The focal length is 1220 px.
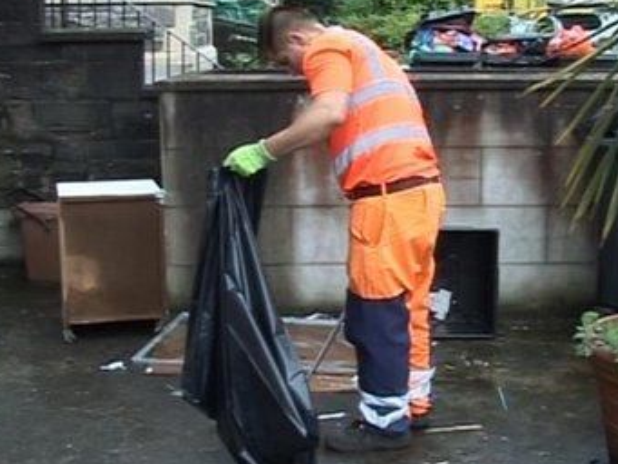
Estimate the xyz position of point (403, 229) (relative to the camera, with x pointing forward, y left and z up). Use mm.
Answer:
(4675, -362, 10)

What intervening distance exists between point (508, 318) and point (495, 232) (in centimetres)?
63

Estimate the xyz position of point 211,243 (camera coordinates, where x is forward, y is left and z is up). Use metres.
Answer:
(4.55, 0.36, -0.04)

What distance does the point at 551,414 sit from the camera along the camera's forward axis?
17.4 feet

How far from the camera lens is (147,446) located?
16.4ft

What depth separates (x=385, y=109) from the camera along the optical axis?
15.5ft

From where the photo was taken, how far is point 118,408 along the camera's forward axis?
18.0 ft

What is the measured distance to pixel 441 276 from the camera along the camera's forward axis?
662cm

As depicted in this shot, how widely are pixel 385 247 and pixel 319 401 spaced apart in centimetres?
116

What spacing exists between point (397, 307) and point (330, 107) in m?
0.81

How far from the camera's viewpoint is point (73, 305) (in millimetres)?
6571

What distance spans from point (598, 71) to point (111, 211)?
3.00 m

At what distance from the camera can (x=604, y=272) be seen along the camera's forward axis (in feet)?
22.0

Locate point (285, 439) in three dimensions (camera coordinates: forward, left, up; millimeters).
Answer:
(4380, 82, -739)

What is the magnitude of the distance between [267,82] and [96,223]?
47.1 inches

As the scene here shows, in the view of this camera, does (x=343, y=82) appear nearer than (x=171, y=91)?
Yes

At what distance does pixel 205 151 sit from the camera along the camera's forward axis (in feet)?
22.4

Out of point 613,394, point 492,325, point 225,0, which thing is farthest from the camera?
point 225,0

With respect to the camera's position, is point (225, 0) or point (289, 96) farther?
point (225, 0)

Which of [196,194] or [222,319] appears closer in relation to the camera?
[222,319]

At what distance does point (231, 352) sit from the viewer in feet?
14.5

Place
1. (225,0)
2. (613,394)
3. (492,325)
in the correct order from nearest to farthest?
(613,394) → (492,325) → (225,0)

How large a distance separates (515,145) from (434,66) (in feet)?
8.29
